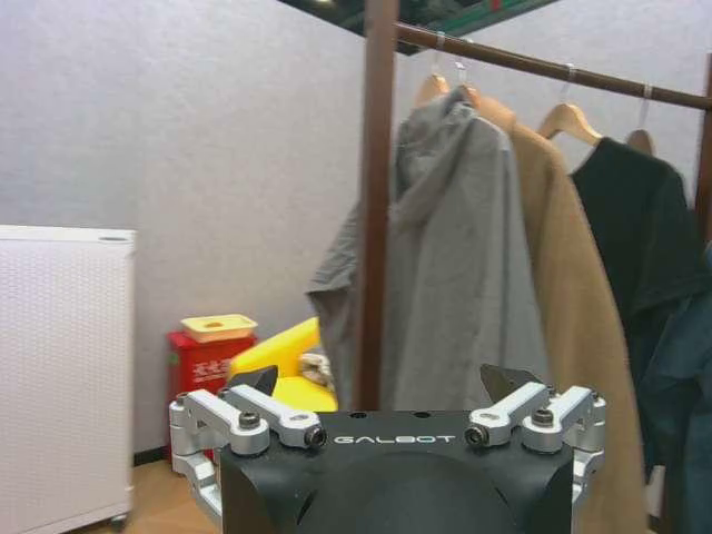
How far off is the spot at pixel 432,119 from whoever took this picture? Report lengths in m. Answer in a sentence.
The spot at pixel 432,119 sits about 0.61 m away.

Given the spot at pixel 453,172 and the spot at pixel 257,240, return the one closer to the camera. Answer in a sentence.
The spot at pixel 453,172 sits closer.

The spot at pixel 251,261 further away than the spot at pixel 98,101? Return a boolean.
true

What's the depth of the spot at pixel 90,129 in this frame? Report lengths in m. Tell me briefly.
1.72 m.

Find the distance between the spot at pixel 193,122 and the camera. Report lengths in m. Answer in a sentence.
The spot at pixel 193,122 sits about 1.96 m away.

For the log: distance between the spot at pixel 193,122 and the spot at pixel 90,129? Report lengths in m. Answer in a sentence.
It comes to 0.41 m.

